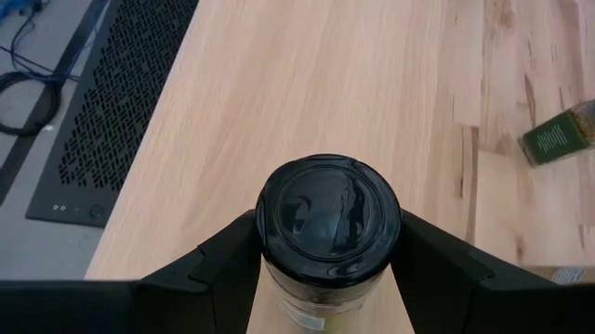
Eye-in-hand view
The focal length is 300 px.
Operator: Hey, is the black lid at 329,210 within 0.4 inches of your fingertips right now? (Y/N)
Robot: N
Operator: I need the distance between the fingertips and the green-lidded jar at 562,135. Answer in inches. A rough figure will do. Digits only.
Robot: 13
